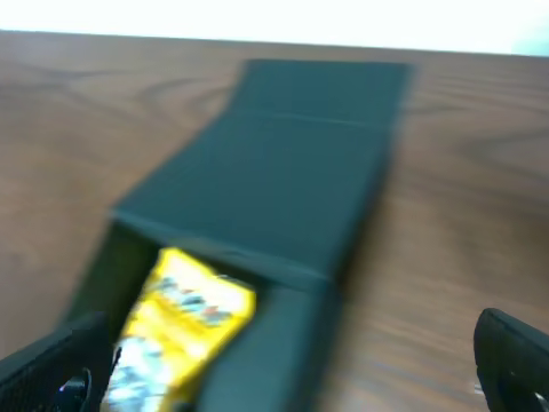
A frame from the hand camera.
Relative to my gripper, is the dark teal matte cardboard box at column 257, row 199 on the left or the right?
Left.
From the fingertips, how far forward (along the gripper axis) is the dark teal matte cardboard box at column 257, row 199?
202 millimetres.
